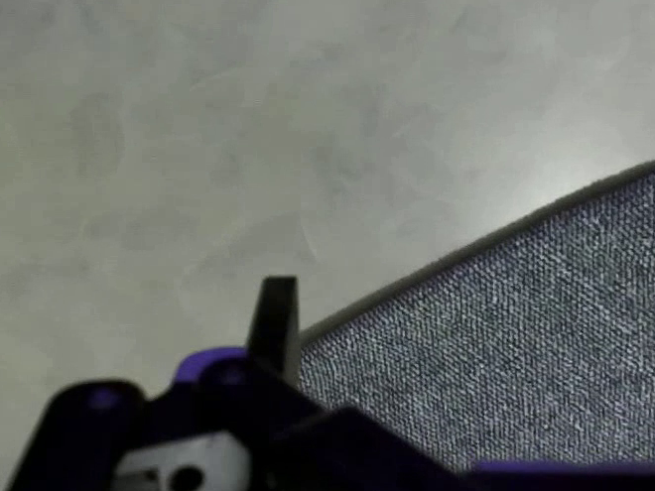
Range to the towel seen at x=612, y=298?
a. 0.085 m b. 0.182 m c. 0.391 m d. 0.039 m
c
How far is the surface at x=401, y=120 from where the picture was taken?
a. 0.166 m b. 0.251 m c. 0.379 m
c
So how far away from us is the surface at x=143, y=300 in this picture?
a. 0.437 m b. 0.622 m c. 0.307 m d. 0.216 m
a
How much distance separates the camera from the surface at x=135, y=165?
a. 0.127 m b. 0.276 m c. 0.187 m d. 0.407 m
d
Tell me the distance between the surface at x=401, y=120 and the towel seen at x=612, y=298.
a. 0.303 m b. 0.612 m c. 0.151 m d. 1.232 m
c
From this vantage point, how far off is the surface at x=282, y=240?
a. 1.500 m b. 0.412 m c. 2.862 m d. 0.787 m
b
